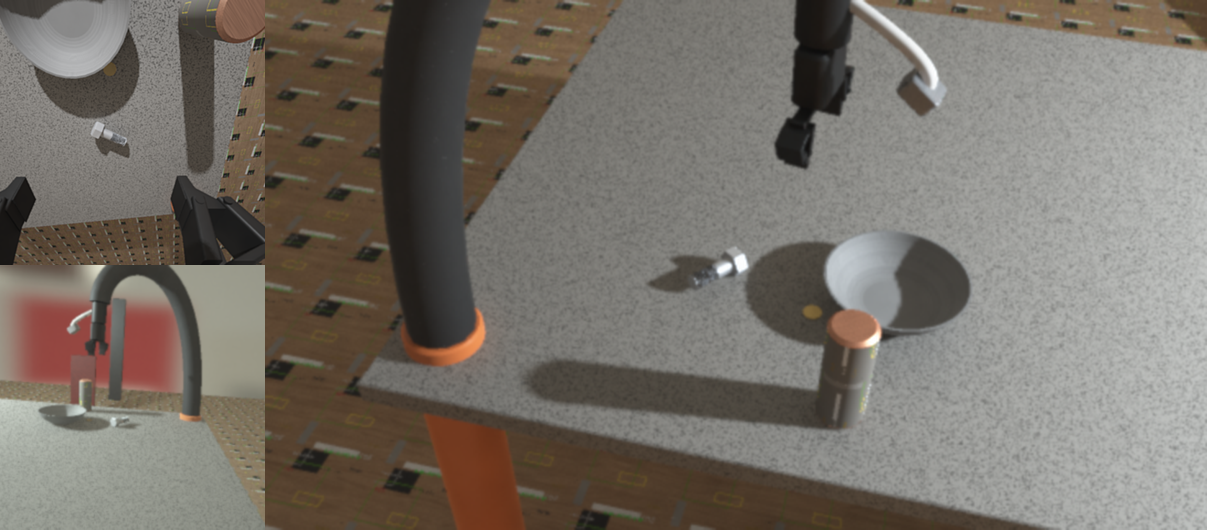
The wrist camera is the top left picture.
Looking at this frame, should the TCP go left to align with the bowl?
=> yes
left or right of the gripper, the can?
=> For the can, it's right.
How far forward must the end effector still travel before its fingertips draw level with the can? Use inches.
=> 4.6 in in the pointing direction.
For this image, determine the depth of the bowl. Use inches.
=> The camera is 10.7 in from the bowl.
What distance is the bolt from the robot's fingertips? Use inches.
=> It measures 9.7 in.
